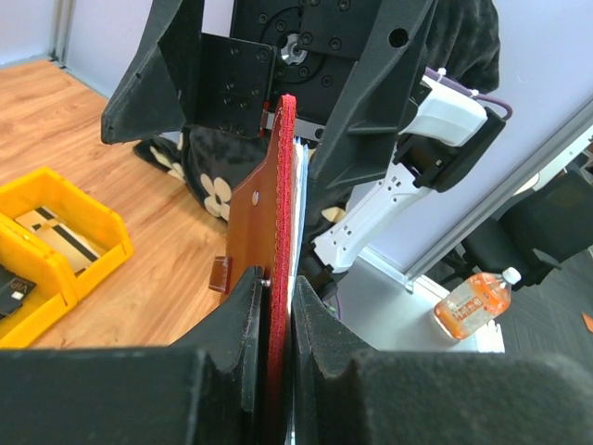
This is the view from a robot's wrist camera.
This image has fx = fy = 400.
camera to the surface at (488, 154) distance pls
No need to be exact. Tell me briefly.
The depth is 813mm.

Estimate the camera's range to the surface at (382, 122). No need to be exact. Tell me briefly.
Estimated at 190mm.

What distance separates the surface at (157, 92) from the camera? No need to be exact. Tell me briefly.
That's 180mm.

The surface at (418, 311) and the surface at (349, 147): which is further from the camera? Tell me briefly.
The surface at (418, 311) is further.

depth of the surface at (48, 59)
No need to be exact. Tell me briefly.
It's 922mm away.

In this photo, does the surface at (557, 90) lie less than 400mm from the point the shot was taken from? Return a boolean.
False

